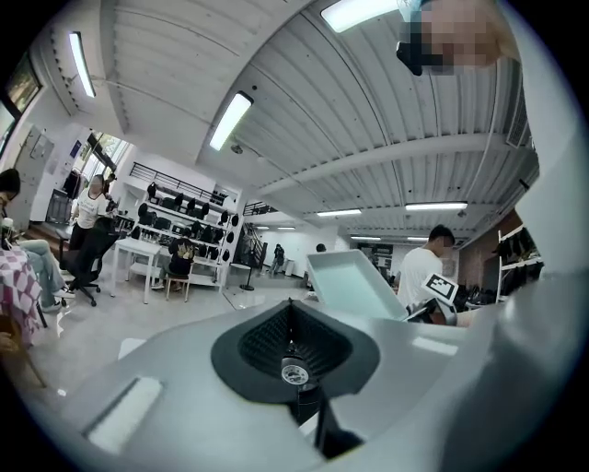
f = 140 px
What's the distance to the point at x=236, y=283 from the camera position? The camera is 3.73m from the point at x=236, y=283.
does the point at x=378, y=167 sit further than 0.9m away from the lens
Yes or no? yes
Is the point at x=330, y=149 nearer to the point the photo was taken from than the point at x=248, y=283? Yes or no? yes
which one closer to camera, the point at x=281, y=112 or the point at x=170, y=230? Closer: the point at x=281, y=112
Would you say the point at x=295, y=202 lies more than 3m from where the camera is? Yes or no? yes
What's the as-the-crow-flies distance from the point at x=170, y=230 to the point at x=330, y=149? Roughly 3.30m in a straight line.
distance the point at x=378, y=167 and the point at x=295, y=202 My estimate is 2.63m.
